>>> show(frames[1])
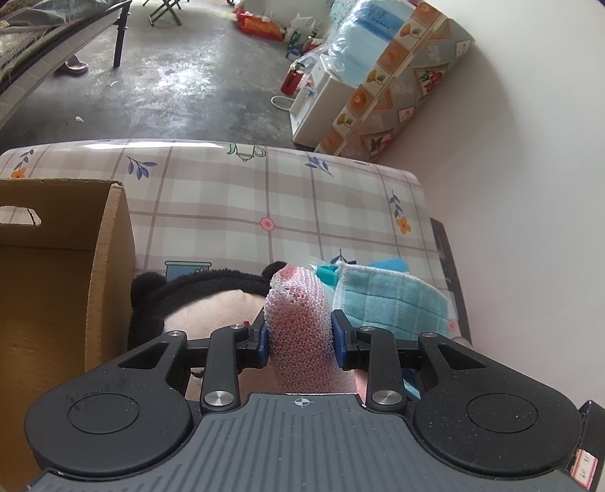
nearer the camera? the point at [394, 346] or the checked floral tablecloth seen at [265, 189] When the point at [394, 346] and the checked floral tablecloth seen at [265, 189] are compared by distance to the camera, the closer is the point at [394, 346].
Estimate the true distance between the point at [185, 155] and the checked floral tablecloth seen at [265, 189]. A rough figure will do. The segment joining the point at [185, 155] and the checked floral tablecloth seen at [265, 189] has a length of 12 cm.
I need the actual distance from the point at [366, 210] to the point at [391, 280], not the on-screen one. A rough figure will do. The point at [366, 210] and the point at [391, 280] are 19 cm apart.
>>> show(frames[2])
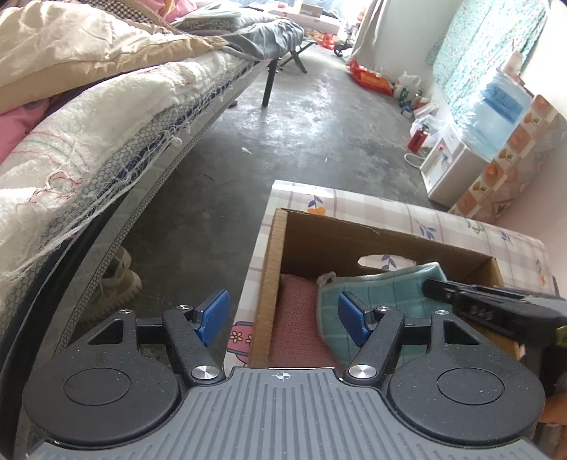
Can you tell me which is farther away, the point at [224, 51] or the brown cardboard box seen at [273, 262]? Looking at the point at [224, 51] and the brown cardboard box seen at [273, 262], the one further back is the point at [224, 51].
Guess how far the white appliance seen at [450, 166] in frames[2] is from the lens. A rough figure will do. The distance between the camera and the white appliance seen at [450, 166] in frames[2] comes out to 101 cm.
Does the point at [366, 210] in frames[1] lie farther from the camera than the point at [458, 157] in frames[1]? No
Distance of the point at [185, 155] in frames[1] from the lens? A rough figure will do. The image puts the point at [185, 155] in frames[1] at a depth of 35 cm.
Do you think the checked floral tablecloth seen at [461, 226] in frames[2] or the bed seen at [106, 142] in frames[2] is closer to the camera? In the comparison between the checked floral tablecloth seen at [461, 226] in frames[2] and the bed seen at [106, 142] in frames[2], the closer to the camera is the bed.
